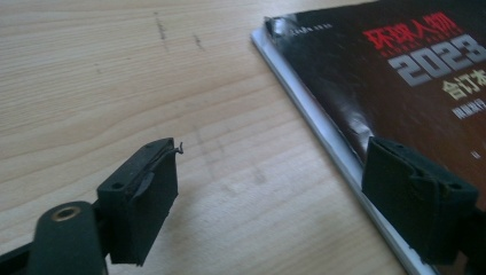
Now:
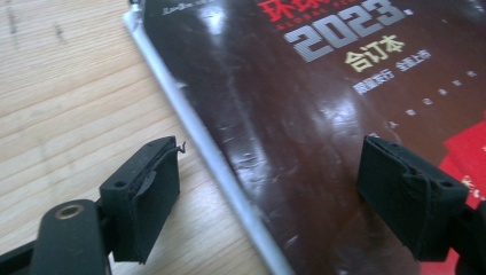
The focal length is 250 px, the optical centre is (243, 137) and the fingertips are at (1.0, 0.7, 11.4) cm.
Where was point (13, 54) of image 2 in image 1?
[165, 55]
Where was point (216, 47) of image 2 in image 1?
[336, 66]
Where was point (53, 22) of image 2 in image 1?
[191, 32]
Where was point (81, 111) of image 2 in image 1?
[224, 107]
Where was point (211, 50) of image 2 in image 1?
[333, 68]
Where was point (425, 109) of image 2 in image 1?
out of view
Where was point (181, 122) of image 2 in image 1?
[311, 124]
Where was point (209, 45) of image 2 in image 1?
[330, 63]
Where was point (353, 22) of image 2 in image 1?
[445, 56]
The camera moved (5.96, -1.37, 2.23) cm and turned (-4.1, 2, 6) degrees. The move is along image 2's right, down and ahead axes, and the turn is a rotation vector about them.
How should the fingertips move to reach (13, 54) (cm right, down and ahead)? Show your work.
In image 1: (165, 55)
Lens distortion: small
Without the rotation = (165, 55) rotated by (4.1, -2, -6) degrees = (144, 43)
Parallax in x = 144 − 13 = 131 px
Pixels from centre = 144 − 243 = -99 px
Depth = (focal length × move right − pixels from centre × move ahead) ÷ parallax = (250 × 5.96 − (-99) × 2.23) ÷ 131 = (1490 − (-220.77)) ÷ 131 = 1710.77 ÷ 131 = 13.1 cm
Right of the camera ≈ -12.2 cm
Down from the camera ≈ -4.4 cm
Offset = (right, down, depth) − fingertips = (-12.2, -4.4, 13.1) − (1.0, 0.7, 11.4) = (-13.2, -5.1, 1.7) cm
Between the fingers? no
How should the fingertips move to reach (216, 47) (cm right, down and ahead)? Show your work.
In image 1: (336, 66)
Lens distortion: small
Without the rotation = (336, 66) rotated by (4.1, -2, -6) degrees = (319, 38)
Parallax in x = 319 − 216 = 103 px
Pixels from centre = 319 − 243 = 76 px
Depth = (focal length × move right − pixels from centre × move ahead) ÷ parallax = (250 × 5.96 − 76 × 2.23) ÷ 103 = (1490 − 169.48) ÷ 103 = 1320.52 ÷ 103 = 12.8 cm
Right of the camera = (x − centre x) × depth ÷ focal length = (216 − 243) × 12.8 ÷ 250 = -1.4 cm
Down from the camera = (y − centre y) × depth ÷ focal length = (47 − 137) × 12.8 ÷ 250 = -4.6 cm
Offset = (right, down, depth) − fingertips = (-1.4, -4.6, 12.8) − (1.0, 0.7, 11.4) = (-2.4, -5.3, 1.4) cm
Between the fingers? no
